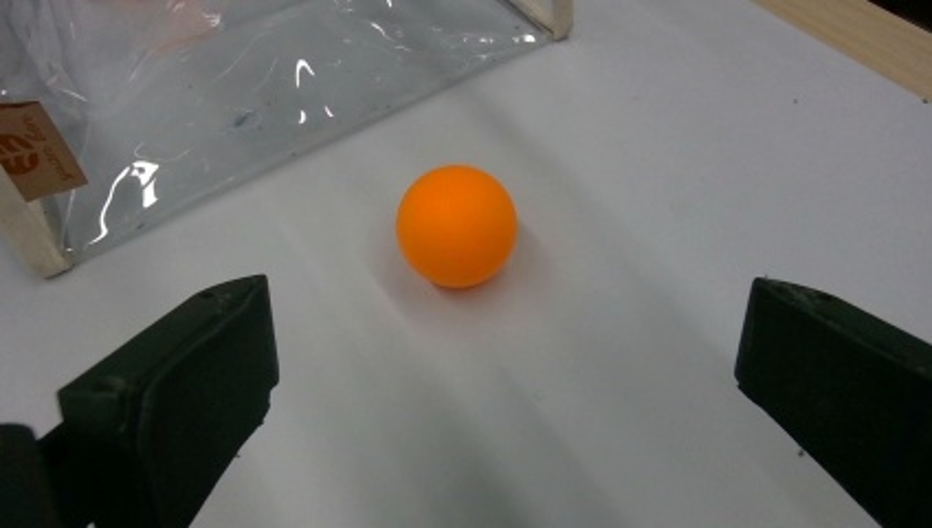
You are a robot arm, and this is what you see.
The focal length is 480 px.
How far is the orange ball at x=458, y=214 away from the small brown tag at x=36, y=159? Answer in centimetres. 13.8 centimetres
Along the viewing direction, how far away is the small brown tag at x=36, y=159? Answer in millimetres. 153 millimetres
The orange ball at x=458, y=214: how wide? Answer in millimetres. 38 millimetres
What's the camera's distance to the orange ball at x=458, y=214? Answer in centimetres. 14.2 centimetres
